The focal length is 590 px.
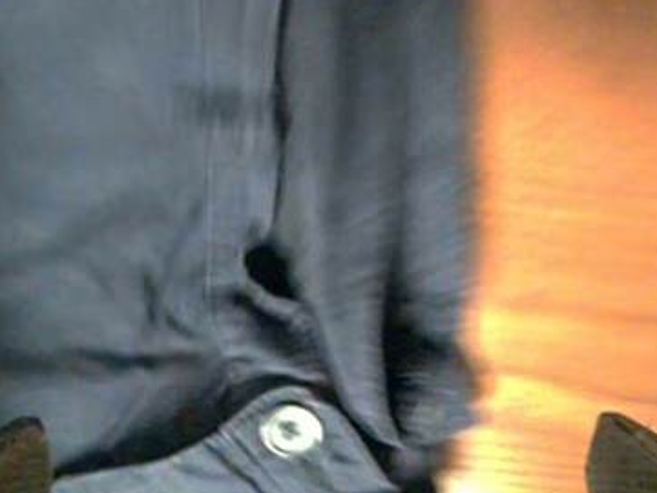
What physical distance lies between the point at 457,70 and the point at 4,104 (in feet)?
0.566

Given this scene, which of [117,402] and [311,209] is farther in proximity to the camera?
[117,402]

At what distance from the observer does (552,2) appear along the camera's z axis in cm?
20.3

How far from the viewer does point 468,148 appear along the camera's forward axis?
214mm

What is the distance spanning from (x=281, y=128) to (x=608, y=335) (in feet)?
0.469

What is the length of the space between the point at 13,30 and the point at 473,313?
0.205 m

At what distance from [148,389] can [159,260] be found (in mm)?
55

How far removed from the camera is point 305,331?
0.758 ft

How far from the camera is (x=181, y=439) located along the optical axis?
24.1 centimetres

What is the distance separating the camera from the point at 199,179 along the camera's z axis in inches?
8.86

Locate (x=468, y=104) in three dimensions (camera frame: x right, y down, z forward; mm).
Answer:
(49, -50, 212)

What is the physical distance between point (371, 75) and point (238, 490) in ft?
0.560

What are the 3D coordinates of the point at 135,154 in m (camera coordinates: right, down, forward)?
(-0.074, -0.035, 0.225)

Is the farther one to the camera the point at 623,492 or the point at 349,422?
the point at 349,422

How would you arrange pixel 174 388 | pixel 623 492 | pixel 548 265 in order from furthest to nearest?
pixel 174 388
pixel 548 265
pixel 623 492

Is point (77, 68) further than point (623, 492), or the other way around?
point (77, 68)

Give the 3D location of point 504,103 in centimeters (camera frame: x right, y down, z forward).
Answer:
(6.2, -5.1, 21.0)

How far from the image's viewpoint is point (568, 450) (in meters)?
0.230

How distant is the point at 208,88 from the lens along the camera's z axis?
0.717ft

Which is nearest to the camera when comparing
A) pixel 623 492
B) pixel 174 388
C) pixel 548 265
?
pixel 623 492

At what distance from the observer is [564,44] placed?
205mm

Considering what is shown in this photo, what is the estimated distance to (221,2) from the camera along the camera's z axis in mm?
213

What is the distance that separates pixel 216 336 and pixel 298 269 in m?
0.044
